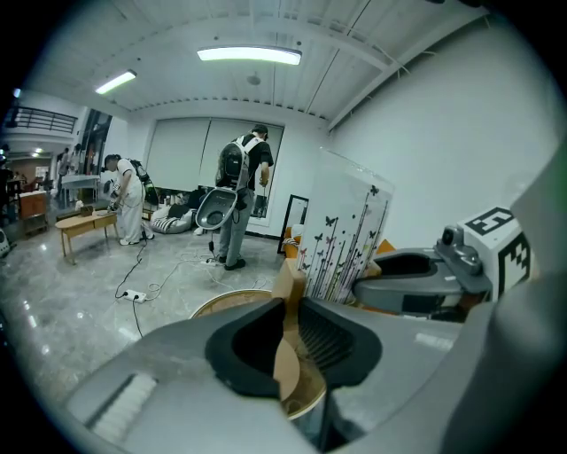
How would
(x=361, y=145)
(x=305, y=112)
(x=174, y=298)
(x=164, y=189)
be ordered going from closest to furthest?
(x=174, y=298) → (x=361, y=145) → (x=305, y=112) → (x=164, y=189)

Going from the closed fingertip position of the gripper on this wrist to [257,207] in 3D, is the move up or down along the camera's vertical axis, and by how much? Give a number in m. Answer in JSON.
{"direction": "up", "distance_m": 0.498}

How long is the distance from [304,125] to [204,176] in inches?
92.39

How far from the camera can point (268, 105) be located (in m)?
2.073

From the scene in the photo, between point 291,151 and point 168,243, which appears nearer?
point 168,243

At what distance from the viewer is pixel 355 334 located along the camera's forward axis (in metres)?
0.061

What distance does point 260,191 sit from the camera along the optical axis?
262.4 cm

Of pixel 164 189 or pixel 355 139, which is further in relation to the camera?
pixel 164 189

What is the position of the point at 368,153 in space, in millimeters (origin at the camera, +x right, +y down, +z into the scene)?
(962, -886, 1302)

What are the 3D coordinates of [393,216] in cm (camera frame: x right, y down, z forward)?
(87.9, -10.3, 92.7)

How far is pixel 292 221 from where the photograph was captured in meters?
2.073

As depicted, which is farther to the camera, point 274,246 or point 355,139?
point 274,246

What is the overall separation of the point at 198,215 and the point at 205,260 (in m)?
0.712

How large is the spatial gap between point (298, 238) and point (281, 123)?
2.313m

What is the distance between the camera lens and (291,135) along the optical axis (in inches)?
90.53

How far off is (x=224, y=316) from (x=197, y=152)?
3.465 metres

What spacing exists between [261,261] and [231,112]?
2923 millimetres

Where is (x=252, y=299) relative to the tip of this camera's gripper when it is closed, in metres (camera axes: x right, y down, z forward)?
(-0.192, 0.317, 0.539)

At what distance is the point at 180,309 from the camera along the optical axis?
0.782m

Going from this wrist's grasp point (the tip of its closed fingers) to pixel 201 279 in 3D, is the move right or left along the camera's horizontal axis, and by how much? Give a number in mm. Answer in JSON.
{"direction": "left", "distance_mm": 872}

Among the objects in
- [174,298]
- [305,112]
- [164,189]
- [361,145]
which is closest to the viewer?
[174,298]

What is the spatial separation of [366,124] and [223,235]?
7.602ft

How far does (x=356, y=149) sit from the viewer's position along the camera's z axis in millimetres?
1550

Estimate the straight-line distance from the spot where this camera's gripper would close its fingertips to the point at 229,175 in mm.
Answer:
1382

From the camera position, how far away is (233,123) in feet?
7.567

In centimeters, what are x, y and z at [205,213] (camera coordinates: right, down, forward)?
(-74.7, -14.9, 112.2)

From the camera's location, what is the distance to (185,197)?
2525mm
